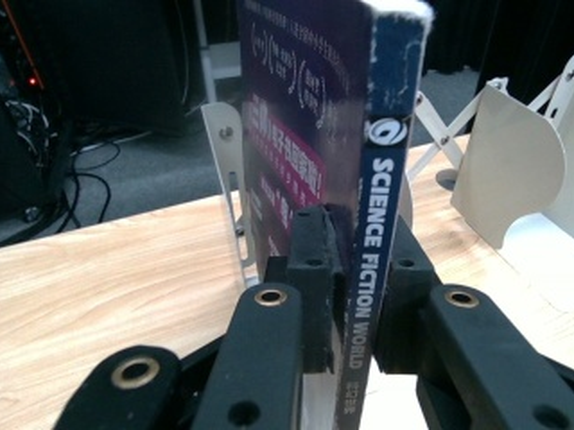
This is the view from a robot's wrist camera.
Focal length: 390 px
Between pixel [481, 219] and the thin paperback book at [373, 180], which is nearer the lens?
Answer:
thin paperback book at [373, 180]
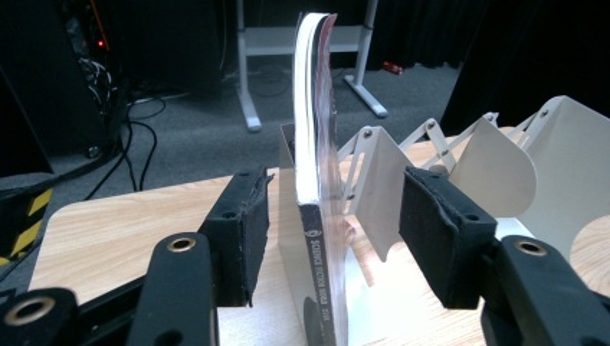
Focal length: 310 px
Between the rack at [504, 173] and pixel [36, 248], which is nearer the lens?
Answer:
rack at [504, 173]
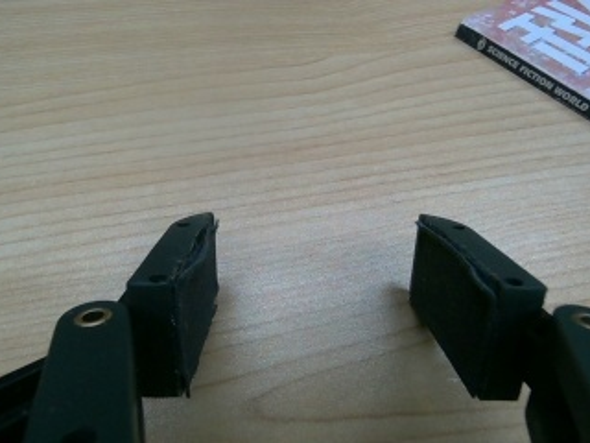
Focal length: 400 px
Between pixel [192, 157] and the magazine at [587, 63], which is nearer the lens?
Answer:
pixel [192, 157]
